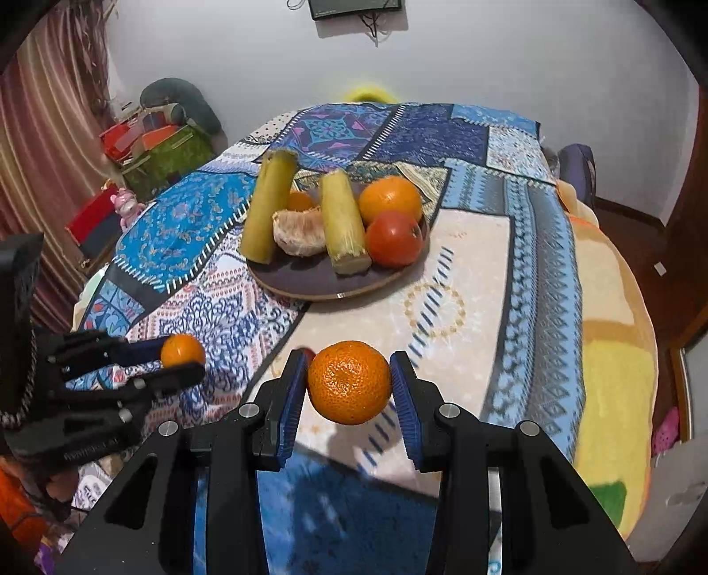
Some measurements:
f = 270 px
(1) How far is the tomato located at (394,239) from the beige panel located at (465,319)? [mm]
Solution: 89
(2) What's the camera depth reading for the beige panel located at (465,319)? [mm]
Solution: 214
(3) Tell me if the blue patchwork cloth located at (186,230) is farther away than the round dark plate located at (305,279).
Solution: Yes
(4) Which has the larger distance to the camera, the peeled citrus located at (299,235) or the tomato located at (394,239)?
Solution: peeled citrus
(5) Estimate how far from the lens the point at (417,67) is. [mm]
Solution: 888
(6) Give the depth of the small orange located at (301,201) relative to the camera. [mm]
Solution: 276
